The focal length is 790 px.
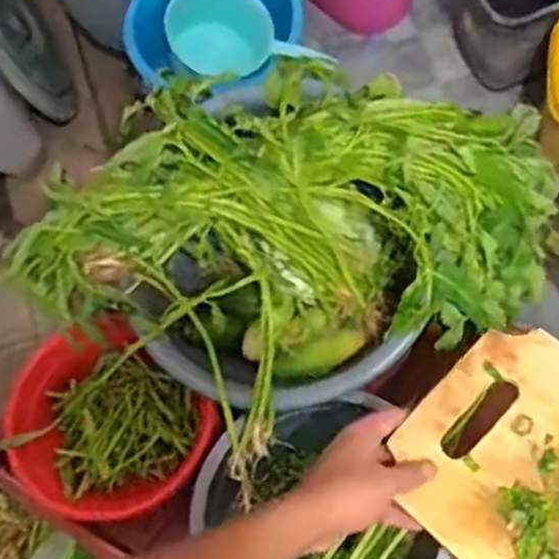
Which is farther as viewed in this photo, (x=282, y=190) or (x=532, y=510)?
(x=282, y=190)

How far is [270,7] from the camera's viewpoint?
1.402 metres

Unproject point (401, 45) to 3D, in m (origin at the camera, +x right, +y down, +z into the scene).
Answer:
(0.244, -0.462, 1.568)

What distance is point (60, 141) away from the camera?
5.461 feet

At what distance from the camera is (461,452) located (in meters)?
0.599

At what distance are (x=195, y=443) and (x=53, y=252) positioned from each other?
8.71 inches

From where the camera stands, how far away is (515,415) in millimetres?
596

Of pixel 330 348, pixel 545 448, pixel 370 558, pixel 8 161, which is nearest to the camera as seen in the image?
pixel 545 448

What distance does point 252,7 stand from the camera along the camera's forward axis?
1383mm

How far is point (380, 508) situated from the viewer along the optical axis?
1.786 feet

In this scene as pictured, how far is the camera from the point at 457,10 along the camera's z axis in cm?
167.0

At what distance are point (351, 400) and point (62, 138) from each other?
1.164 m

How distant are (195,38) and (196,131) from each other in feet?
2.481

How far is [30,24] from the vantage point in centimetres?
161.2

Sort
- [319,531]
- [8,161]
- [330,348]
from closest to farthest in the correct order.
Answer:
[319,531] < [330,348] < [8,161]

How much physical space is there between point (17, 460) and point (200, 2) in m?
0.915

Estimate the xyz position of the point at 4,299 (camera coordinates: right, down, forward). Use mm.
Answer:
(-486, 39, 1472)

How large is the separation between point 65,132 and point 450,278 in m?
1.187

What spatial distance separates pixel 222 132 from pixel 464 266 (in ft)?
0.810

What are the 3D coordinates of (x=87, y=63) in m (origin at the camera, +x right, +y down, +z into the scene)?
(-0.382, -0.435, 1.677)

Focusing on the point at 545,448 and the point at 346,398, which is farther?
the point at 346,398

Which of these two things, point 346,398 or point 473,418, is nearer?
point 473,418

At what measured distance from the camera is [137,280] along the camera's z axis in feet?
2.429
